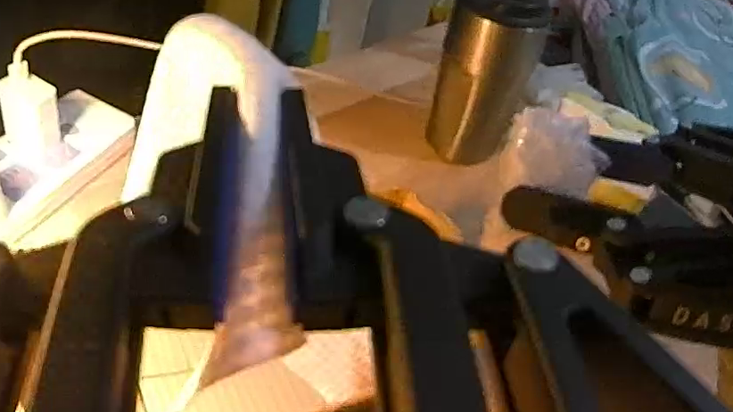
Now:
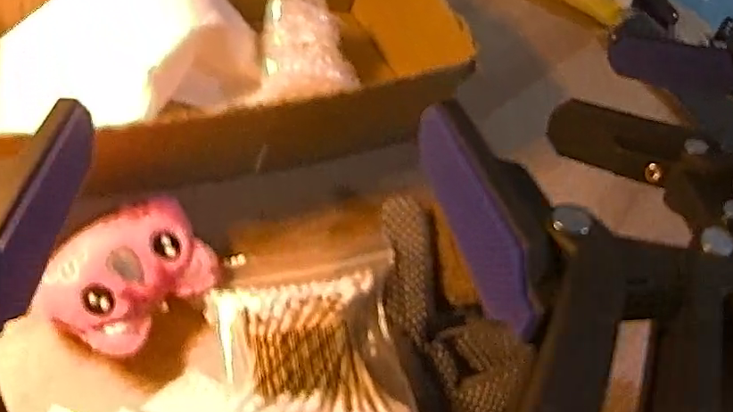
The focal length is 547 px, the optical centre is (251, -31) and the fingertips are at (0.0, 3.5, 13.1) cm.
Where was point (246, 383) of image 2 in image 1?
out of view
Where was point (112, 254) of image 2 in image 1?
out of view
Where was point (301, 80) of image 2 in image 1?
[346, 349]
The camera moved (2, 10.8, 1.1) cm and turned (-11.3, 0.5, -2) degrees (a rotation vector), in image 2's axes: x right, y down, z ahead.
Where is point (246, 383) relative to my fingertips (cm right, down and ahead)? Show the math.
Match in image 1: out of view, so can't triangulate
Estimated depth ≈ 15.0 cm
Right of the camera ≈ -0.2 cm
Down from the camera ≈ 14.4 cm
From the fingertips = (right, down, depth) − fingertips = (-0.2, 14.4, 15.0) − (0.0, 3.5, 13.1) = (-0.2, 10.9, 1.9) cm
Would the fingertips close on that exact spot? no
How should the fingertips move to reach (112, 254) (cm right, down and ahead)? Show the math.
Match in image 1: out of view, so can't triangulate
Estimated depth ≈ 18.4 cm
Right of the camera ≈ -5.3 cm
Down from the camera ≈ 10.9 cm
From the fingertips = (right, down, depth) − fingertips = (-5.3, 10.9, 18.4) − (0.0, 3.5, 13.1) = (-5.3, 7.4, 5.3) cm
Would the fingertips close on that exact spot? no
